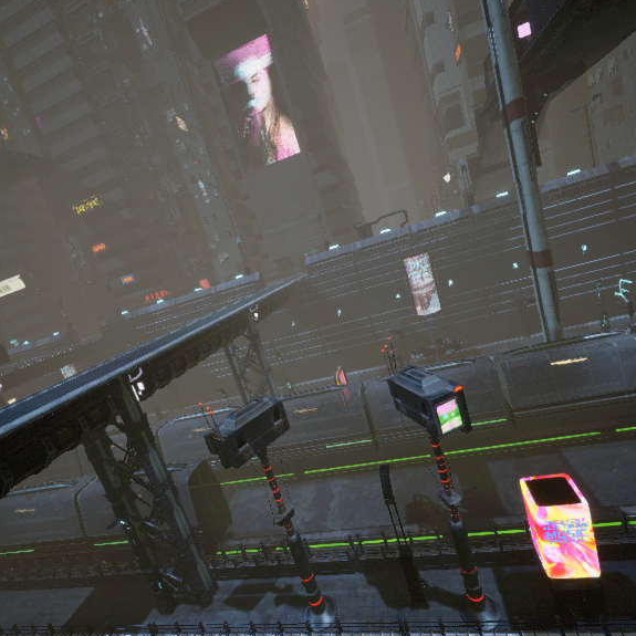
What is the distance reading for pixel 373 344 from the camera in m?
39.8

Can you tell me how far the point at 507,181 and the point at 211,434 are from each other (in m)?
42.6

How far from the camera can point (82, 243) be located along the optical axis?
57872mm

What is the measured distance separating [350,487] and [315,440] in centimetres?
374

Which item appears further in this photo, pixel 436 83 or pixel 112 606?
pixel 436 83

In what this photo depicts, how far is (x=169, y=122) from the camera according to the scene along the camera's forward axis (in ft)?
169

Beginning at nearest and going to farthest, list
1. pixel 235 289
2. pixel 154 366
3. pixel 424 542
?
pixel 154 366
pixel 424 542
pixel 235 289

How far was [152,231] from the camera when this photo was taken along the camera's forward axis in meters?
56.0

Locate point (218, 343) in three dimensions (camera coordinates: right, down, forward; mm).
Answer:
(-6363, 1651, 22576)

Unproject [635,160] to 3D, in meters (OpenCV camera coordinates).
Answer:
(28.12, -13.88, 31.62)

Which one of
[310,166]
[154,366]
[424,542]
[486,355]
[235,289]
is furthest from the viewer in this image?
[310,166]

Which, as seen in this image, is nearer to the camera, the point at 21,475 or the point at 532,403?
the point at 21,475

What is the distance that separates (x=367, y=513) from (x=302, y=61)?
173 ft

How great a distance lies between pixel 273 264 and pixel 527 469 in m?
42.7

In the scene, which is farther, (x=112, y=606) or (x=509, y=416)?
(x=509, y=416)

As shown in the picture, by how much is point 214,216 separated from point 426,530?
4902 cm

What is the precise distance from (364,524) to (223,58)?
7112 cm

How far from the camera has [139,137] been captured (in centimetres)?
5101

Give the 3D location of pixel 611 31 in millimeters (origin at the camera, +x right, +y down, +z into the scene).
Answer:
(14398, -14054, 17632)

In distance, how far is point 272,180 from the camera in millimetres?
48811

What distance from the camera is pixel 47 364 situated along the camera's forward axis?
42082 millimetres

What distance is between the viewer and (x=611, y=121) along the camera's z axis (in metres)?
50.5

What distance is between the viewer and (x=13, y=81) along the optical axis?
5365cm
